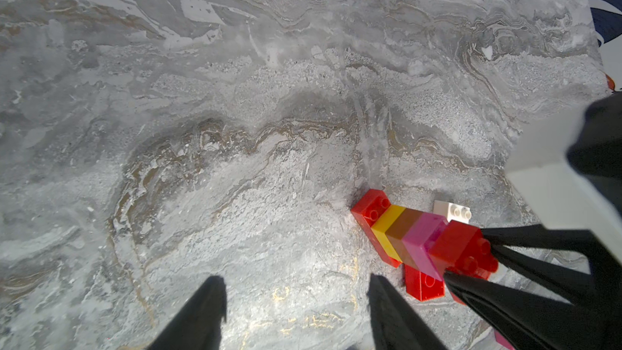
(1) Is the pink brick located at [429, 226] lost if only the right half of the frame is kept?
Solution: no
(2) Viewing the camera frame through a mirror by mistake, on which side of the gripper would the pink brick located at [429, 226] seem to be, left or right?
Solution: left
